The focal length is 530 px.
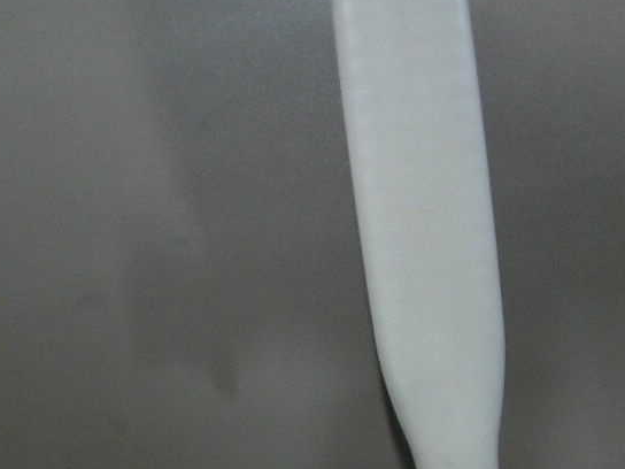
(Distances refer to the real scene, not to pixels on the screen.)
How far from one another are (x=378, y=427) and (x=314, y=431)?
1.06 inches

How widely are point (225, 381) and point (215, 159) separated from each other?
0.093 m

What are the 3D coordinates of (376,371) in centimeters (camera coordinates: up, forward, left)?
(-5.7, 21.6, -2.6)

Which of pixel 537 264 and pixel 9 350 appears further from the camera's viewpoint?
pixel 9 350

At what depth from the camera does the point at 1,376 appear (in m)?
0.236

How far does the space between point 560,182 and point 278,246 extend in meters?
0.114

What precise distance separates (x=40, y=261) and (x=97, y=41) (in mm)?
95

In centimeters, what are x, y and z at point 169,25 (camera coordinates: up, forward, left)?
(8.4, 21.9, 5.8)

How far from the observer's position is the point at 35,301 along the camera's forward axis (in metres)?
0.232

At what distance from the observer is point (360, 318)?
21.6 cm

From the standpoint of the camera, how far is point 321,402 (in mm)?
220

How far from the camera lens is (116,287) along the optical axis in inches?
8.96

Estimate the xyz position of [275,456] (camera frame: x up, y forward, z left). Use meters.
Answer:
(-0.094, 0.223, 0.016)

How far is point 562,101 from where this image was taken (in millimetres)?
203

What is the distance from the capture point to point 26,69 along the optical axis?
227 millimetres

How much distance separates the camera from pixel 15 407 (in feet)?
0.773

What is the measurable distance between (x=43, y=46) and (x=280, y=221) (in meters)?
0.123

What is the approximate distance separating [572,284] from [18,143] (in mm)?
235

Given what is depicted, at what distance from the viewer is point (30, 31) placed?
8.92 inches

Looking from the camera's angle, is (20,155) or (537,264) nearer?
(537,264)
